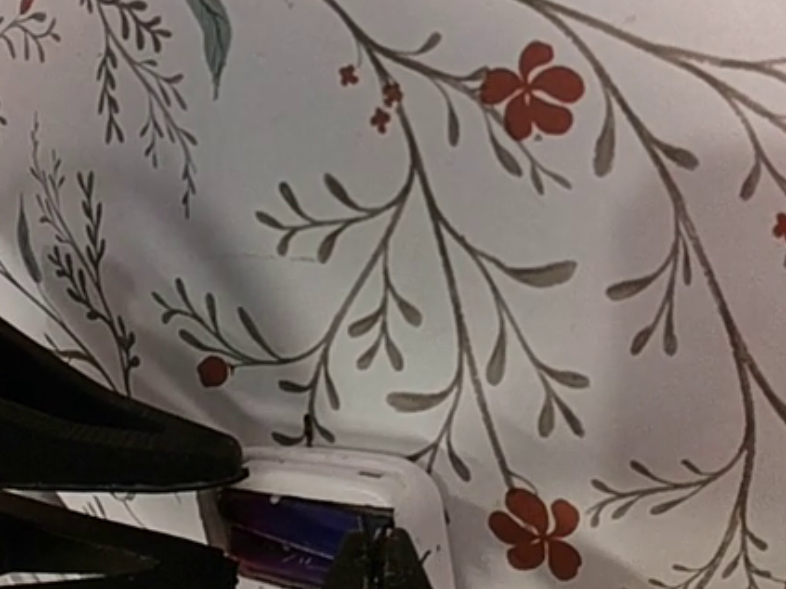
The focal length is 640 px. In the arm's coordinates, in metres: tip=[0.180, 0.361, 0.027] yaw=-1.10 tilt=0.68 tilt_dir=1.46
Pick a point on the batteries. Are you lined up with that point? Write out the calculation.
Batteries: pixel (298, 521)
Going straight down, the gripper lands at: (419, 514)
Gap right in the picture ≈ -0.020 m
Gap up in the picture ≈ -0.003 m
Picture right, in the arm's axes = (cos(yaw), sin(yaw)) = (cos(-1.10), sin(-1.10)) = (0.454, -0.891)
Picture up, in the arm's axes = (-sin(yaw), cos(yaw)) = (0.891, 0.454)
Move = gap right * picture right + gap up * picture up = -0.020 * (0.454, -0.891) + (-0.003) * (0.891, 0.454) = (-0.012, 0.016) m
Target = tip + move = (0.180, 0.361) + (-0.012, 0.016) = (0.168, 0.377) m
Length of the move = sqrt((-0.012)^2 + 0.016^2) = 0.02000 m
Lined up (within 0.02 m)? 0.02000 >= 0.02, so no
